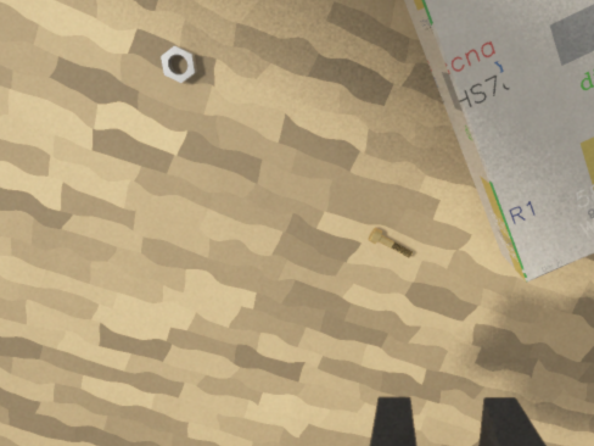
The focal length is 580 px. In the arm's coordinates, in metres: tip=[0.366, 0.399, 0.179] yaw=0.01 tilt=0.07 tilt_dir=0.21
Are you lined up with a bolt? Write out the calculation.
Bolt: at (388, 243)
Where the gripper would land: (388, 262)
Offset right in the picture ≈ -0.001 m
Offset up in the picture ≈ 0.009 m
Picture right, in the arm's axes = (cos(yaw), sin(yaw)) = (cos(0.01), sin(0.01)) = (1.000, 0.010)
Picture up, in the arm's axes = (-sin(yaw), cos(yaw)) = (-0.010, 1.000)
Move = offset right × picture right + offset up × picture up = -0.001 × (1.000, 0.010) + 0.009 × (-0.010, 1.000) = (-0.001, 0.009) m
New position = tip + move = (0.366, 0.399) + (-0.001, 0.009) = (0.365, 0.408) m
Length of the move = √((-0.001)² + 0.009²) = 0.009 m
Lined up (within 0.02 m)? 0.009 < 0.02, so yes
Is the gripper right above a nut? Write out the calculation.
Nut: at (169, 68)
Where the gripper would land: (388, 262)
Offset right in the picture ≈ -0.073 m
Offset up in the picture ≈ 0.069 m
Picture right, in the arm's axes = (cos(yaw), sin(yaw)) = (cos(0.01), sin(0.01)) = (1.000, 0.010)
Picture up, in the arm's axes = (-sin(yaw), cos(yaw)) = (-0.010, 1.000)
Move = offset right × picture right + offset up × picture up = -0.073 × (1.000, 0.010) + 0.069 × (-0.010, 1.000) = (-0.074, 0.068) m
New position = tip + move = (0.366, 0.399) + (-0.074, 0.068) = (0.292, 0.467) m
Length of the move = √((-0.074)² + 0.068²) = 0.100 m
Lined up (within 0.02 m)? 0.100 ≥ 0.02, so no
